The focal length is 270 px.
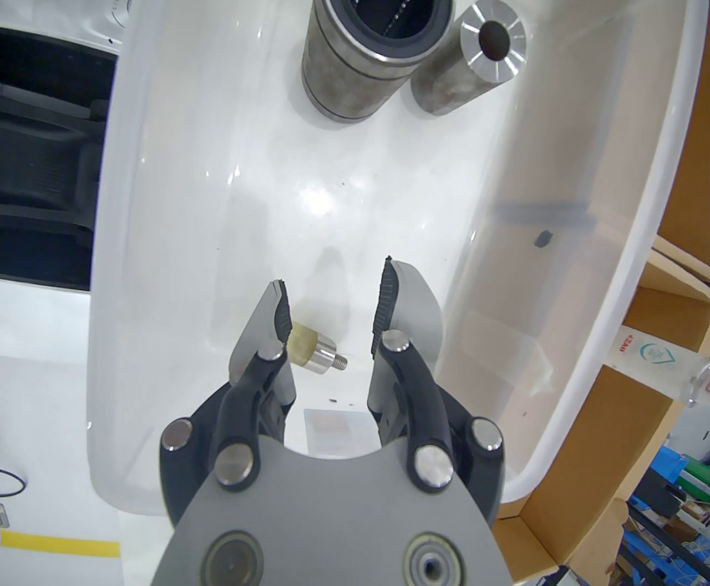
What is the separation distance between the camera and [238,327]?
0.178 m

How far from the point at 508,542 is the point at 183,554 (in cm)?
40.2

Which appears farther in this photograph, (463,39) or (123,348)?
(463,39)

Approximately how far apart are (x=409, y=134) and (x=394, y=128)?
0.011 meters

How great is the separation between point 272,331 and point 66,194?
0.500 meters

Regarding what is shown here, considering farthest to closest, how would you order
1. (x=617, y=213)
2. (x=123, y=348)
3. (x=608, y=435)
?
(x=608, y=435) > (x=617, y=213) > (x=123, y=348)

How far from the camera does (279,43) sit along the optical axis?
0.458 ft

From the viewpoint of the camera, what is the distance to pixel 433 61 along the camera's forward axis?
131 millimetres

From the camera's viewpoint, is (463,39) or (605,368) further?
(605,368)

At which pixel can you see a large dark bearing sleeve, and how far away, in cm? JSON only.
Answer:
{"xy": [361, 61], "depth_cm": 9.3}

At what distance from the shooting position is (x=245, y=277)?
17.0 centimetres

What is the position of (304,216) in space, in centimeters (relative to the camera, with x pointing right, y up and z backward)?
(-2.6, 4.2, -16.8)

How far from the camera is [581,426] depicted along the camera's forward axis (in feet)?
0.904

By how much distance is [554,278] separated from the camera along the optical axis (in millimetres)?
133

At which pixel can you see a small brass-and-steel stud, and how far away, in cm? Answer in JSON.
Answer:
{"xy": [313, 352], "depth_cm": 17.2}

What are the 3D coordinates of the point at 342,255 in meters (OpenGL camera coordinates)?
(-0.002, 0.019, -0.180)

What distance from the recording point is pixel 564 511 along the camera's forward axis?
0.871 ft

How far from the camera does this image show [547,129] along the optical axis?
15.1cm

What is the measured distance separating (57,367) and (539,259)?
1.839 ft

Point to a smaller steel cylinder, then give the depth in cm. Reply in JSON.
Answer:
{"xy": [471, 61], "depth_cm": 11.4}
